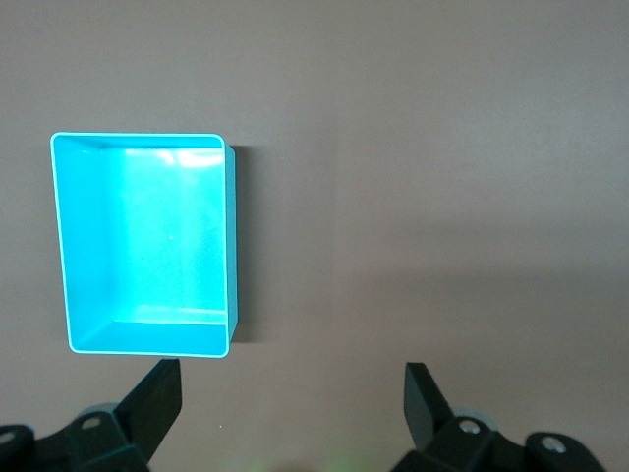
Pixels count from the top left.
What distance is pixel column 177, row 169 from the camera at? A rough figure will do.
62cm
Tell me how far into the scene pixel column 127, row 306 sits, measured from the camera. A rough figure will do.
65cm
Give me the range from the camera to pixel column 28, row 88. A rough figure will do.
60cm
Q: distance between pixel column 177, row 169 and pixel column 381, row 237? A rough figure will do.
35cm
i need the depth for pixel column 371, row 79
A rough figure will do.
59cm
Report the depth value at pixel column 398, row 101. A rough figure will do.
59cm
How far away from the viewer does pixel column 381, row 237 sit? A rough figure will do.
63cm
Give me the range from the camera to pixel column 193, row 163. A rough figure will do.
61cm
